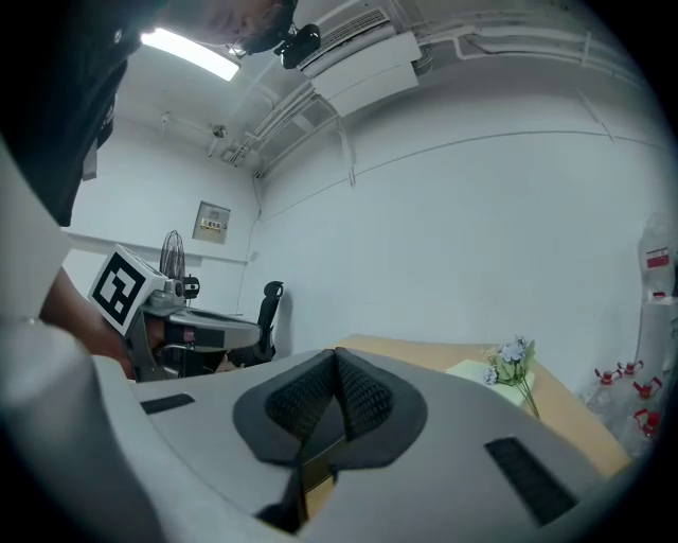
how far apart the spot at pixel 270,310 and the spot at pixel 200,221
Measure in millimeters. 1613mm
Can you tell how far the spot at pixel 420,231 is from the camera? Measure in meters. 0.973m
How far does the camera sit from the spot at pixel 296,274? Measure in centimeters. 165.3cm
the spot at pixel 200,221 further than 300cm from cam No
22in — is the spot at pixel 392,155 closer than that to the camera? No
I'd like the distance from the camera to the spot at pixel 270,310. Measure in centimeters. 139.2cm
